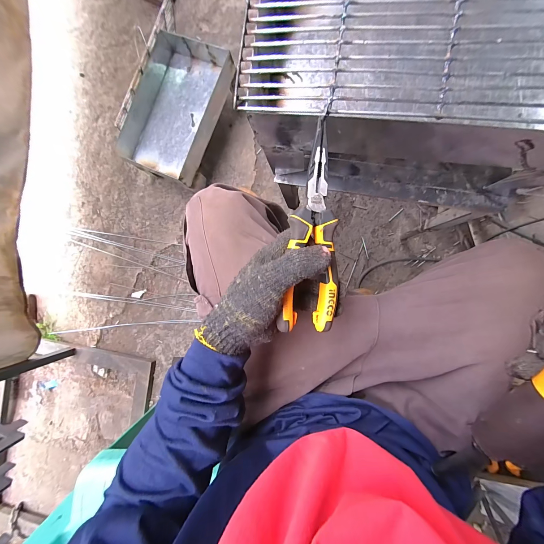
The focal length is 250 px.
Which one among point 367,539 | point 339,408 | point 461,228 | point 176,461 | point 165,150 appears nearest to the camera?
point 367,539

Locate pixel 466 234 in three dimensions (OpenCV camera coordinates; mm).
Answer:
(399, -77, 517)

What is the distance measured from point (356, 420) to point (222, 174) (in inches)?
30.81

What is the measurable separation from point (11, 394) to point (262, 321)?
128.6 cm

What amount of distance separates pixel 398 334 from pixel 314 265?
0.226 meters

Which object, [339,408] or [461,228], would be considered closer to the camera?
[339,408]

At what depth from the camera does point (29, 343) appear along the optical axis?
73.8cm

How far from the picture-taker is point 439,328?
0.360m

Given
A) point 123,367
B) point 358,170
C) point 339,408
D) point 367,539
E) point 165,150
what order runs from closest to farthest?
point 367,539 < point 339,408 < point 358,170 < point 165,150 < point 123,367

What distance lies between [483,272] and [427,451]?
0.262 metres

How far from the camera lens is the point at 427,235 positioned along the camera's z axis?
2.492ft

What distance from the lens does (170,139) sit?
2.534 ft

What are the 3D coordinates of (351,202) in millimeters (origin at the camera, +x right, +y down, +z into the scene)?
(249, -217, 784)

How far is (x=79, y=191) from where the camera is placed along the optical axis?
3.047ft

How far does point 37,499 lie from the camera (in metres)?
0.944

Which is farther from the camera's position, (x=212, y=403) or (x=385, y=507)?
(x=212, y=403)

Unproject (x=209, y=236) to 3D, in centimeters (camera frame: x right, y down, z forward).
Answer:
(-8.0, -4.5, 32.4)

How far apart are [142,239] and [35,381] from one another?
679 mm

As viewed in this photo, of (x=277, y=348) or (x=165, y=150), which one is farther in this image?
(x=165, y=150)

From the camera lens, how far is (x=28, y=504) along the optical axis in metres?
0.951

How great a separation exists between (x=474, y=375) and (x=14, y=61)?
130.2 centimetres

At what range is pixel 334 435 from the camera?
26.7 centimetres

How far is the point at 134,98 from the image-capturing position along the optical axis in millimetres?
706
